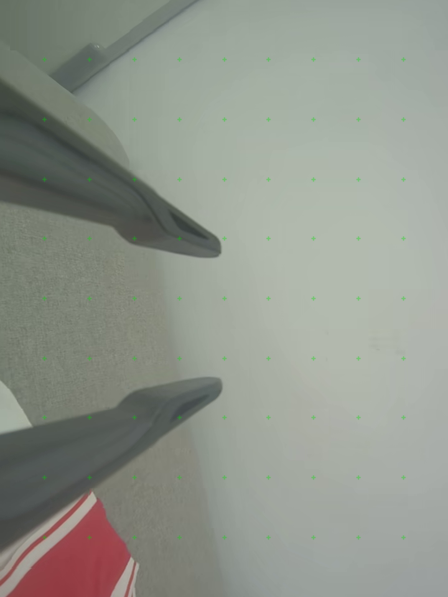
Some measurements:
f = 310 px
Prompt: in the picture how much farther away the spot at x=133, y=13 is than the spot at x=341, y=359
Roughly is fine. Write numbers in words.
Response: one hundred sixty-one millimetres

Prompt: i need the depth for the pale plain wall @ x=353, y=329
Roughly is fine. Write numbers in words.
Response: four hundred sixty-eight millimetres

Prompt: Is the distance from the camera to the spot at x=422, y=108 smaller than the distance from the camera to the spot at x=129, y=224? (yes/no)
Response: no

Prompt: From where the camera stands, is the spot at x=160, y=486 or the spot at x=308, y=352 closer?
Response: the spot at x=160, y=486

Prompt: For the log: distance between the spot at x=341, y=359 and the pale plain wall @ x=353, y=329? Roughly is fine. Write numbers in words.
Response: fifty millimetres

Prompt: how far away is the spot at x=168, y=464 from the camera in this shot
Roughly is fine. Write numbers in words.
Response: three hundred thirty-nine millimetres

